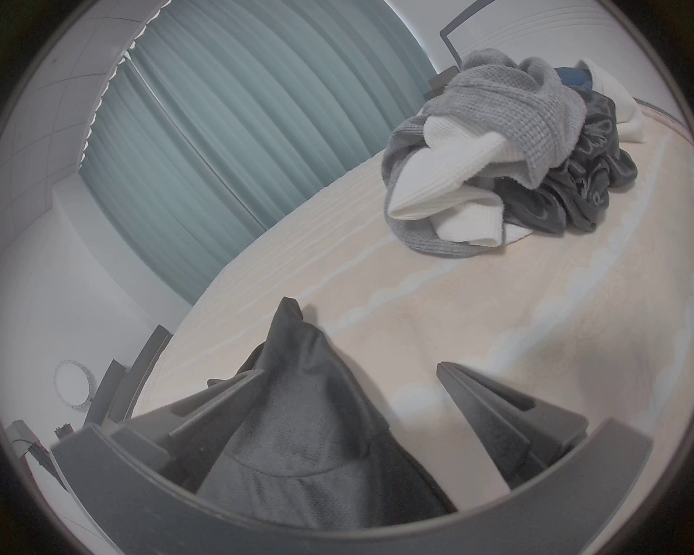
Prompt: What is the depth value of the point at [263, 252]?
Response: around 61.7 cm

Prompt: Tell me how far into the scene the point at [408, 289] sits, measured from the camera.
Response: around 13.9 cm

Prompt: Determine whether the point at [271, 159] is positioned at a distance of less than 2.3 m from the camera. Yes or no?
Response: yes

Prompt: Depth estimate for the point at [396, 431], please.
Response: around 7.6 cm

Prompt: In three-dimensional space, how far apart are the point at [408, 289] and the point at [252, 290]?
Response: around 35.3 cm

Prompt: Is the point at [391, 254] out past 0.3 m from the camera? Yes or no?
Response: no

